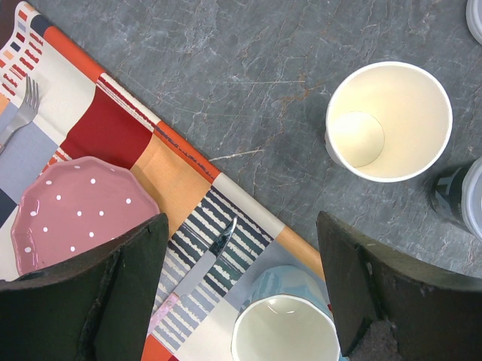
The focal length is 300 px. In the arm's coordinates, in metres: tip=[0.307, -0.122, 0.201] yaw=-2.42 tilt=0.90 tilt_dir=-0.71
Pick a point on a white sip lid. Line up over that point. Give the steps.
White sip lid: at (469, 210)
Where the gripper would land: (272, 200)
Error right in the image: about 0.156 m
Error up in the image: about -0.003 m
Image right, in the arm's axes = (cos(yaw), sin(yaw)) = (cos(-2.42), sin(-2.42)) = (-0.751, -0.661)
Image up, in the arm's axes = (-sin(yaw), cos(yaw)) = (0.661, -0.751)
Move = error right * image right + error up * image up = 0.156 * (-0.751, -0.661) + (-0.003) * (0.661, -0.751) = (-0.119, -0.101) m
Goal = tip + move = (0.307, -0.122) + (-0.119, -0.101) = (0.188, -0.223) m
Distance to move = sqrt((-0.119)^2 + (-0.101)^2) = 0.156 m
Lined up before the move (within 0.02 m)? 0.156 >= 0.02, so no
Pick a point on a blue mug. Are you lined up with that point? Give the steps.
Blue mug: at (283, 323)
Where the gripper would land: (272, 200)
Error right in the image: about 0.013 m
Error up in the image: about -0.130 m
Image right, in the arm's axes = (cos(yaw), sin(yaw)) = (cos(-2.42), sin(-2.42)) = (-0.751, -0.661)
Image up, in the arm's axes = (-sin(yaw), cos(yaw)) = (0.661, -0.751)
Move = error right * image right + error up * image up = 0.013 * (-0.751, -0.661) + (-0.130) * (0.661, -0.751) = (-0.096, 0.089) m
Goal = tip + move = (0.307, -0.122) + (-0.096, 0.089) = (0.211, -0.033) m
Distance to move = sqrt((-0.096)^2 + 0.089^2) = 0.131 m
Lined up (within 0.02 m)? 0.131 >= 0.02, so no
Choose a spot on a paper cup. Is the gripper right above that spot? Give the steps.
Paper cup: at (388, 113)
Where the gripper would land: (272, 200)
Error right in the image: about 0.116 m
Error up in the image: about 0.087 m
Image right, in the arm's axes = (cos(yaw), sin(yaw)) = (cos(-2.42), sin(-2.42)) = (-0.751, -0.661)
Image up, in the arm's axes = (-sin(yaw), cos(yaw)) = (0.661, -0.751)
Move = error right * image right + error up * image up = 0.116 * (-0.751, -0.661) + 0.087 * (0.661, -0.751) = (-0.030, -0.142) m
Goal = tip + move = (0.307, -0.122) + (-0.030, -0.142) = (0.277, -0.264) m
Distance to move = sqrt((-0.030)^2 + (-0.142)^2) = 0.145 m
Lined up (within 0.02 m)? 0.145 >= 0.02, so no
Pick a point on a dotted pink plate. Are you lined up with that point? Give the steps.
Dotted pink plate: at (86, 201)
Where the gripper would land: (272, 200)
Error right in the image: about -0.225 m
Error up in the image: about -0.001 m
Image right, in the arm's axes = (cos(yaw), sin(yaw)) = (cos(-2.42), sin(-2.42)) = (-0.751, -0.661)
Image up, in the arm's axes = (-sin(yaw), cos(yaw)) = (0.661, -0.751)
Move = error right * image right + error up * image up = -0.225 * (-0.751, -0.661) + (-0.001) * (0.661, -0.751) = (0.168, 0.149) m
Goal = tip + move = (0.307, -0.122) + (0.168, 0.149) = (0.475, 0.027) m
Distance to move = sqrt(0.168^2 + 0.149^2) = 0.225 m
Lined up (within 0.02 m)? 0.225 >= 0.02, so no
